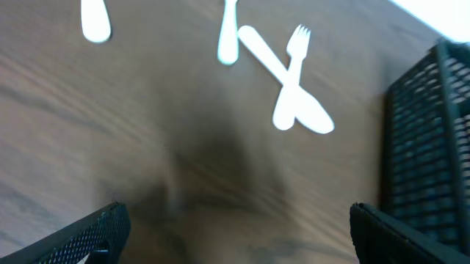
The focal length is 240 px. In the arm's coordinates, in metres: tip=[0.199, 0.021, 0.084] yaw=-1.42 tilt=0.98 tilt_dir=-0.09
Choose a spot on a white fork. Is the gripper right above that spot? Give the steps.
White fork: at (297, 45)
Spot straight below the gripper: (188, 234)
Gap right in the image: about 0.119 m
Gap up in the image: about 0.236 m
Image right, in the arm's axes = (cos(yaw), sin(yaw)) = (cos(-1.42), sin(-1.42)) = (0.150, -0.989)
Image up, in the arm's axes = (-sin(yaw), cos(yaw)) = (0.989, 0.150)
Move = gap right * image right + gap up * image up = 0.119 * (0.150, -0.989) + 0.236 * (0.989, 0.150) = (0.251, -0.082) m
New position = tip + move = (0.199, 0.021) + (0.251, -0.082) = (0.450, -0.061) m
Distance to move = sqrt(0.251^2 + (-0.082)^2) = 0.264 m
Lined up (within 0.02 m)? 0.264 >= 0.02, so no
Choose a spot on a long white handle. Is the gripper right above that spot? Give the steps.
Long white handle: at (95, 18)
Spot straight below the gripper: (188, 234)
Gap right in the image: about -0.110 m
Gap up in the image: about 0.184 m
Image right, in the arm's axes = (cos(yaw), sin(yaw)) = (cos(-1.42), sin(-1.42)) = (0.150, -0.989)
Image up, in the arm's axes = (-sin(yaw), cos(yaw)) = (0.989, 0.150)
Move = gap right * image right + gap up * image up = -0.110 * (0.150, -0.989) + 0.184 * (0.989, 0.150) = (0.165, 0.136) m
New position = tip + move = (0.199, 0.021) + (0.165, 0.136) = (0.364, 0.157) m
Distance to move = sqrt(0.165^2 + 0.136^2) = 0.214 m
Lined up (within 0.02 m)? 0.214 >= 0.02, so no
